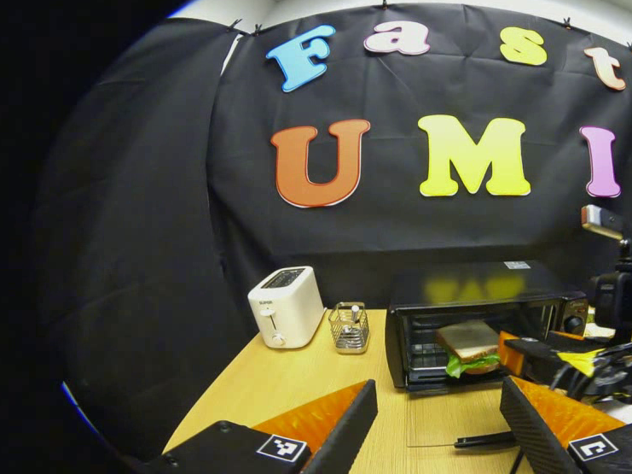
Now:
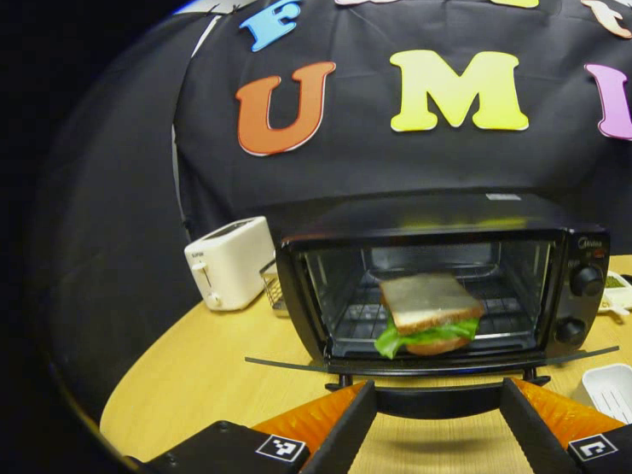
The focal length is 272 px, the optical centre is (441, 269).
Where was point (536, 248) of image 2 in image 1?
[543, 307]
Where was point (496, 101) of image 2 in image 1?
[505, 169]
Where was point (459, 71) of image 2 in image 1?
[476, 139]
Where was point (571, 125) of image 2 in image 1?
[565, 189]
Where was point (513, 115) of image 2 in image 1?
[519, 182]
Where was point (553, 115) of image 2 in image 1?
[551, 180]
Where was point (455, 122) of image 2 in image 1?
[472, 189]
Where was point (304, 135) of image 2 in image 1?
[343, 193]
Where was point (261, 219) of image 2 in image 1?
[309, 269]
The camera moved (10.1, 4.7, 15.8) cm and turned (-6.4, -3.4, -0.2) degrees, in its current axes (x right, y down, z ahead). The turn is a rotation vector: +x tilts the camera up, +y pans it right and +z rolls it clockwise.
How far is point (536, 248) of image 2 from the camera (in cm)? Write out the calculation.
Match in image 1: (543, 307)
Lens distortion: too large to triangulate
Depth: about 27.1 cm
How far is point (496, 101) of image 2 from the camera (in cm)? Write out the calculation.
Match in image 1: (505, 169)
Lens distortion: too large to triangulate
Depth: about 52.9 cm
